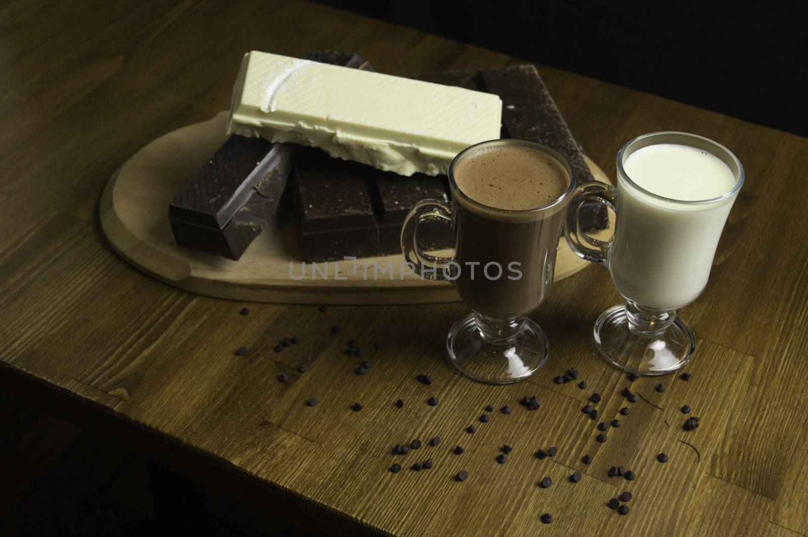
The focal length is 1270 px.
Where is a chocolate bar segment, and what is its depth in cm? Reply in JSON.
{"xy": [539, 125], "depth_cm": 91.9}
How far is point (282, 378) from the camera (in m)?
0.793
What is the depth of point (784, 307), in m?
0.833
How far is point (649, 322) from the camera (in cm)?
81.5
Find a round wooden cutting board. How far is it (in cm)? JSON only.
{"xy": [262, 257], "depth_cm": 86.4}
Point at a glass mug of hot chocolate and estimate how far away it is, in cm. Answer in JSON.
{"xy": [499, 251], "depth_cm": 74.4}
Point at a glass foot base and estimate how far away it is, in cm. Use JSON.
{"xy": [497, 352], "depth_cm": 81.1}
